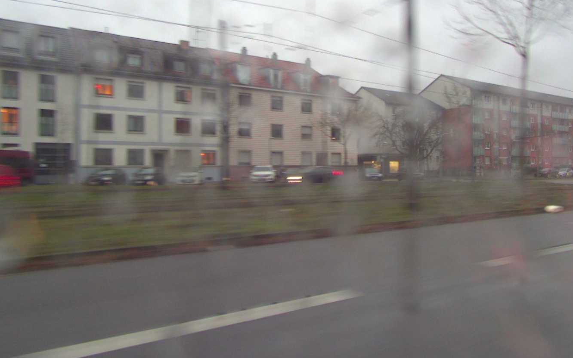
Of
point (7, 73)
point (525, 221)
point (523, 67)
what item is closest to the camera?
point (525, 221)

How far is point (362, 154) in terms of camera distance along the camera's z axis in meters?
74.3

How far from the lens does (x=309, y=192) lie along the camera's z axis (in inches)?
694

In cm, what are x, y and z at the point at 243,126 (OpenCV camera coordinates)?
(-502, -582, 4856)

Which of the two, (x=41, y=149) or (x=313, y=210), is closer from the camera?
(x=313, y=210)

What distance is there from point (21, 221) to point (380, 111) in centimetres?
6648

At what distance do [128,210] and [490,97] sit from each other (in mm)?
81271

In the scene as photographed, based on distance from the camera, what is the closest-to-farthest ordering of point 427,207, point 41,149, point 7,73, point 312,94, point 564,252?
point 564,252
point 427,207
point 7,73
point 41,149
point 312,94

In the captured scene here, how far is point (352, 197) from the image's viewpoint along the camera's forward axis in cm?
1512

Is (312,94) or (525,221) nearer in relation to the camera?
(525,221)

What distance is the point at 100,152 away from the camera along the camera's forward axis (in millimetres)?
41196

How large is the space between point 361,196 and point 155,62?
104 feet

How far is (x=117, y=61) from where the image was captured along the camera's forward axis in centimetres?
3787

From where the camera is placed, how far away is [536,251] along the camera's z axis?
725cm

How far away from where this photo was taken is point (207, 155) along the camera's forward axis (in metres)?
43.1

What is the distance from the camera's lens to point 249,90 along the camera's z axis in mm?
45574

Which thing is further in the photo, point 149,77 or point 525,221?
point 149,77

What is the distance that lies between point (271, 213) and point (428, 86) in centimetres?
7748

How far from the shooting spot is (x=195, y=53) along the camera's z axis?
26.9 feet

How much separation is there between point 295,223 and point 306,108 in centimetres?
4253

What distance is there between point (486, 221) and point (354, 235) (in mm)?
4097

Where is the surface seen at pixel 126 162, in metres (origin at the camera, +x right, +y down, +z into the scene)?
(-14.71, -1.51, 38.12)

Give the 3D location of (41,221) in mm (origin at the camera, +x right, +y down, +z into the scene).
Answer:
(-4692, 789, 7923)
